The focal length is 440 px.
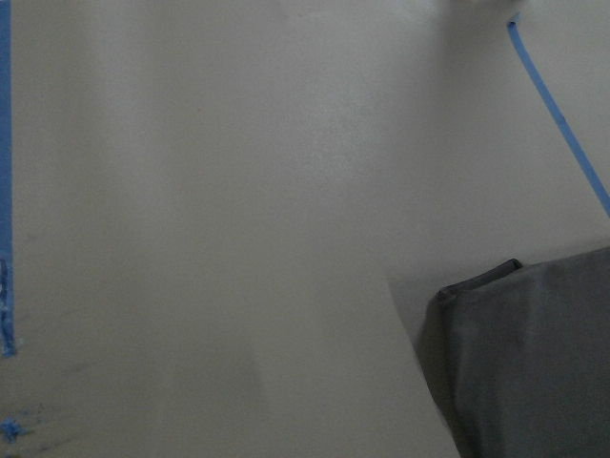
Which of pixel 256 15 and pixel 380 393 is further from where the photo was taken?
pixel 256 15

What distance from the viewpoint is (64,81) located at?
0.30 metres

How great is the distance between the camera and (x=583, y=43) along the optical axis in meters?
0.40

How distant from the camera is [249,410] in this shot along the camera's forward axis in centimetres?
23.5

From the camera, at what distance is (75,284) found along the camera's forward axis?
9.71 inches

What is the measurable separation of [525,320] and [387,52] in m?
0.23

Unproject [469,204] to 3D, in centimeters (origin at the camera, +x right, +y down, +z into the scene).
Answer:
(11.4, -1.9, 30.9)

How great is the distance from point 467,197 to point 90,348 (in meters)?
0.26

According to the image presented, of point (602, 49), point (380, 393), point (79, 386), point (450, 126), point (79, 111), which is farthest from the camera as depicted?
point (602, 49)

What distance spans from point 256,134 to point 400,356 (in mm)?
173

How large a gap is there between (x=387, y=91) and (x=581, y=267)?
7.33 inches

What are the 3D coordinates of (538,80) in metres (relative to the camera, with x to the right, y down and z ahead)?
(0.194, -0.126, 0.370)

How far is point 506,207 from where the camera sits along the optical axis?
0.31 meters

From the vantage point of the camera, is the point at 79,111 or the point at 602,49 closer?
the point at 79,111

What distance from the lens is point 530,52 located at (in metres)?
0.38

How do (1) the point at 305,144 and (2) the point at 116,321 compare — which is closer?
(2) the point at 116,321

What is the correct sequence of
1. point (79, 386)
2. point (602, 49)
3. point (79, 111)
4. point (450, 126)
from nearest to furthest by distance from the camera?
point (79, 386) < point (79, 111) < point (450, 126) < point (602, 49)

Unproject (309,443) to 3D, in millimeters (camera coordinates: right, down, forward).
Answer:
(2, 111, 233)

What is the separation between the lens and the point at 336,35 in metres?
0.35

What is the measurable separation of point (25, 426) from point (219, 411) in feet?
0.31

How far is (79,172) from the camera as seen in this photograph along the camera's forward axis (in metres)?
0.27

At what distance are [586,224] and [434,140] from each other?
0.12 metres

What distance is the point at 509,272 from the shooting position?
11.45 inches
